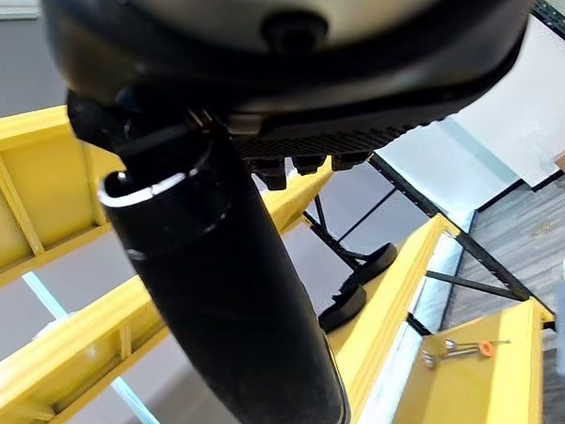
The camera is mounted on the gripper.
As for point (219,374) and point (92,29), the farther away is point (219,374).
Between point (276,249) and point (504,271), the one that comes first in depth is point (276,249).
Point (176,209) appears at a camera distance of 57 mm.
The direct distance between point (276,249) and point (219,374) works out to 36 mm.
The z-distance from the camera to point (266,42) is 48 mm.
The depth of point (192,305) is 64 mm.
